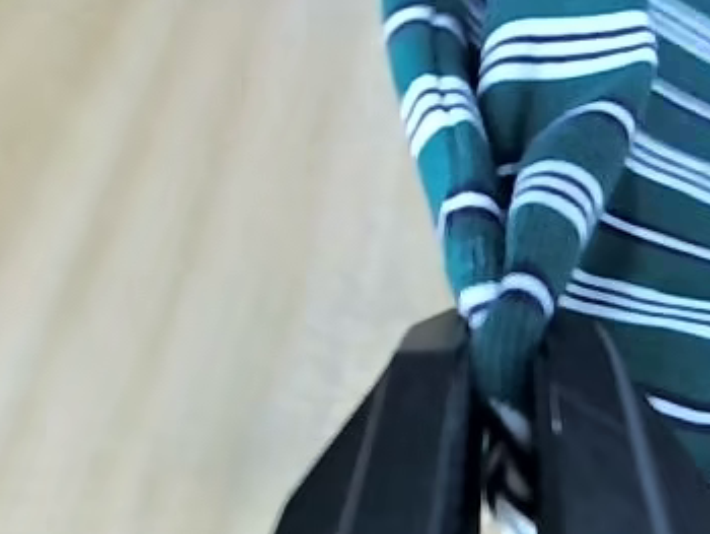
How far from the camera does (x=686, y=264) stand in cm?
13.3

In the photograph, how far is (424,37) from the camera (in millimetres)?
112

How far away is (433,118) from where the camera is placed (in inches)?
3.90

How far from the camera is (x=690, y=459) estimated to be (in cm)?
5.9

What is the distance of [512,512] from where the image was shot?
0.245 feet

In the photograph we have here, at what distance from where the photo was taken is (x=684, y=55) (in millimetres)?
157

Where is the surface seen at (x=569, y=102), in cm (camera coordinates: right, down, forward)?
(3.6, -2.8, 10.1)

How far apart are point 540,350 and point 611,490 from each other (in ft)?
0.067

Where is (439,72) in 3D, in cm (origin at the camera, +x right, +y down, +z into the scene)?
(1.5, -3.4, 10.7)

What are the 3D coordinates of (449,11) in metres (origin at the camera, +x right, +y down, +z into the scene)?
(0.018, -0.049, 0.118)

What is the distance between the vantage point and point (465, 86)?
105 mm

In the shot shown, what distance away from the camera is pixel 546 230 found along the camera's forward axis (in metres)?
0.082

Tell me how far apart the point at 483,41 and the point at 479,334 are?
0.204 ft

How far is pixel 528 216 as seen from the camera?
0.273ft
